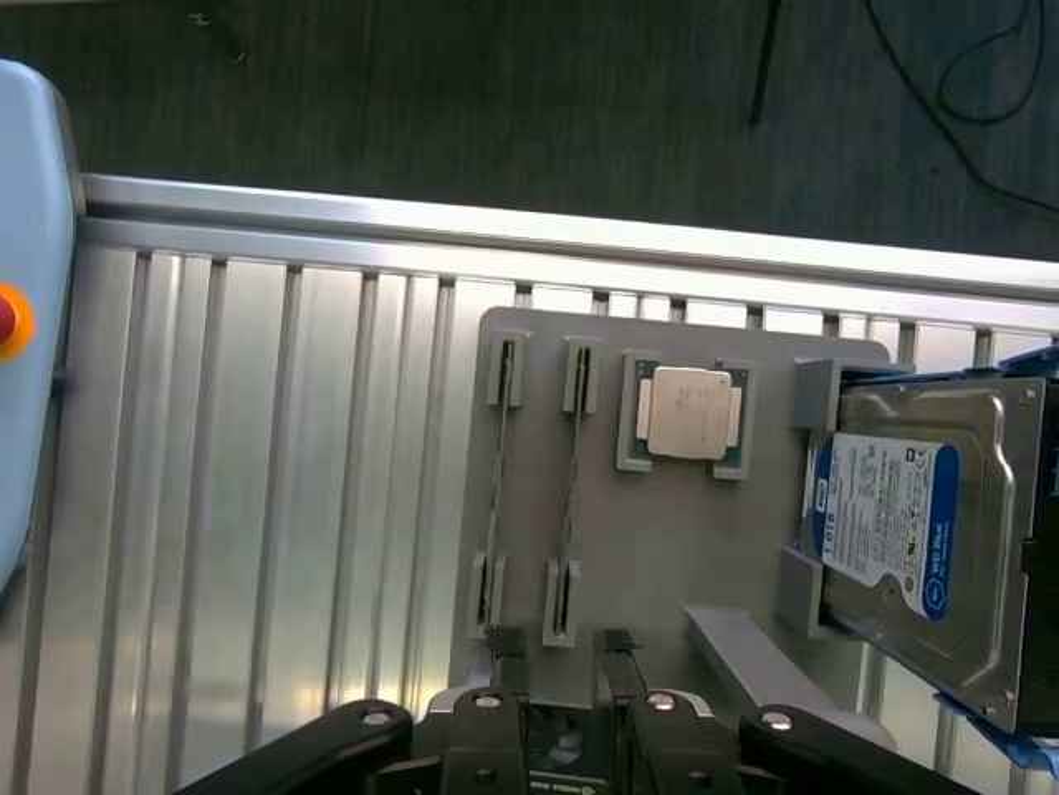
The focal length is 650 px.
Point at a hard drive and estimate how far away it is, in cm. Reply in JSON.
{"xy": [932, 505], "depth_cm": 22.0}
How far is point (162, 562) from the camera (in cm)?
33.6
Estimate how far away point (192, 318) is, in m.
0.336
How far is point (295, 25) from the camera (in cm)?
118.7
